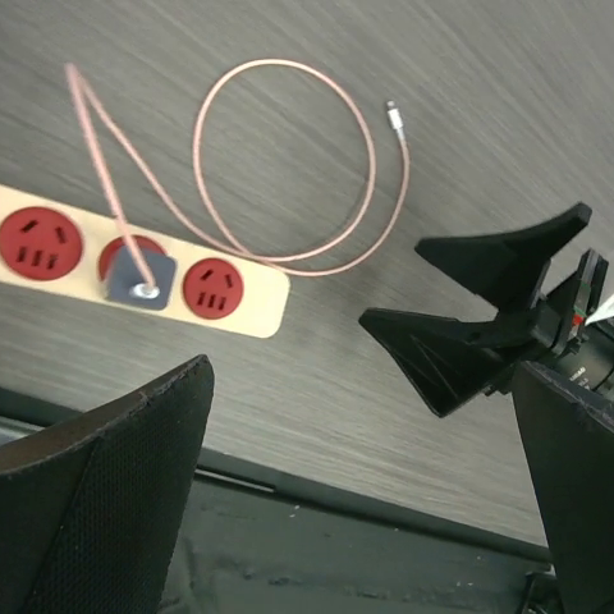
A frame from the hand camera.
Stitching this image onto the right end of a panorama, would the cream power strip located at (32, 242) sit nearer the stitch line than the far edge?
A: no
B: yes
Answer: B
If you traced a finger across the picture starting from its left side, would it hit the white power strip located at (256, 316) after the cream power strip located at (32, 242)?
A: yes
B: no
Answer: A
